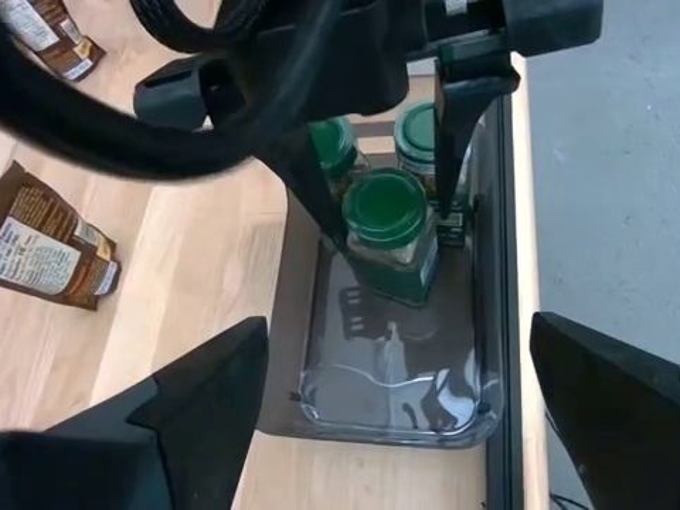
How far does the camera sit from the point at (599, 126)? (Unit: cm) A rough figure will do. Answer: 127cm
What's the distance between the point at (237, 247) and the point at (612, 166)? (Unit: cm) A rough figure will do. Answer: 119cm
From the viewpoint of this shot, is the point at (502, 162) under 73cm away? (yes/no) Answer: yes
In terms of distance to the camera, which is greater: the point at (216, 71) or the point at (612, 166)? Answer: the point at (612, 166)
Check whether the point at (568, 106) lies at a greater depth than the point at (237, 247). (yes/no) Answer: yes
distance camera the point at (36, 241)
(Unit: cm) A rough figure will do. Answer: 33cm
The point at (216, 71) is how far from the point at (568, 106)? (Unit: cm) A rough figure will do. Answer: 138cm
